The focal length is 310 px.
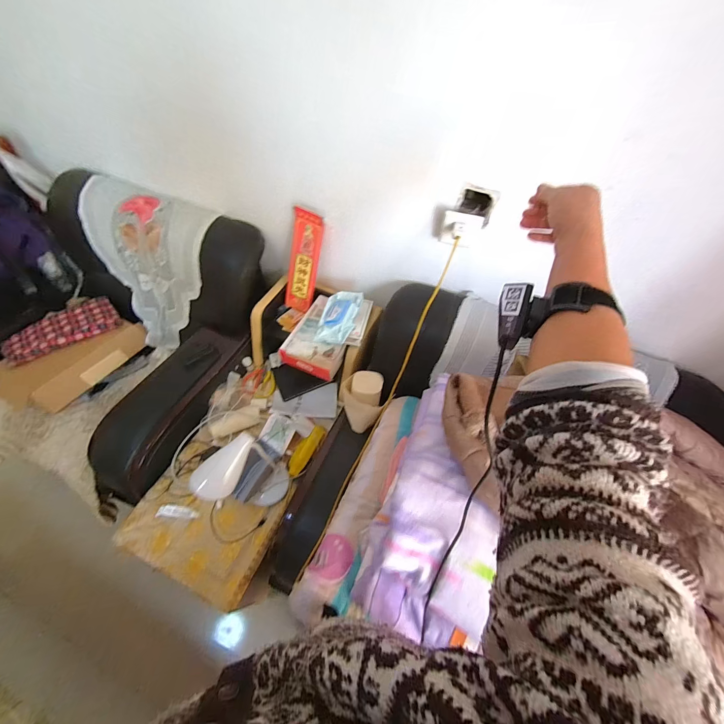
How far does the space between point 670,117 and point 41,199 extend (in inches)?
77.22

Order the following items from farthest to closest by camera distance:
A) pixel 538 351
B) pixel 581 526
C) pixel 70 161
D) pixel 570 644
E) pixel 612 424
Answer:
pixel 70 161, pixel 538 351, pixel 612 424, pixel 581 526, pixel 570 644

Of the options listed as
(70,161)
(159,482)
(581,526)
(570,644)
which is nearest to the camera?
(570,644)

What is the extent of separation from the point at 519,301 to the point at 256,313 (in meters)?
0.861

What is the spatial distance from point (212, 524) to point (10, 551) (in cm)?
109.2

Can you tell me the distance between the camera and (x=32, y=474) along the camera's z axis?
4.144 ft

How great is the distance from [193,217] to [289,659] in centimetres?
111.7

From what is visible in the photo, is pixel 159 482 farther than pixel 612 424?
Yes

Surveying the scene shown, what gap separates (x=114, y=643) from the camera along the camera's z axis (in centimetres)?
121.6

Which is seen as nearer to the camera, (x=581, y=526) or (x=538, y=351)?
(x=581, y=526)

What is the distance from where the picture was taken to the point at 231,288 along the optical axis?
1.001 metres

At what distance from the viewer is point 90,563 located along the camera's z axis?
4.131ft

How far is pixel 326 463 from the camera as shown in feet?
2.726

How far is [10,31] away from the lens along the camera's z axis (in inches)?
38.11

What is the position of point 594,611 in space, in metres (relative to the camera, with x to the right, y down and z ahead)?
(0.120, 0.129, 0.159)

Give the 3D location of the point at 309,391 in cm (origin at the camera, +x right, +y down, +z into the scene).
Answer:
(-18.0, 10.1, 106.4)

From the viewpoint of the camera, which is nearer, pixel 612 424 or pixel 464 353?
pixel 612 424

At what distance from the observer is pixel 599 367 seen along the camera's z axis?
0.239 metres

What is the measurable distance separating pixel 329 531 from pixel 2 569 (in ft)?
4.946

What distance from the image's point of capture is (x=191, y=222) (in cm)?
96.7

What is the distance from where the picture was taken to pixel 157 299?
1.104 meters

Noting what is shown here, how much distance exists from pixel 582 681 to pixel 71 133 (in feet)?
6.001

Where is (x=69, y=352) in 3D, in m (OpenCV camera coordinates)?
(-0.983, -0.033, 1.032)
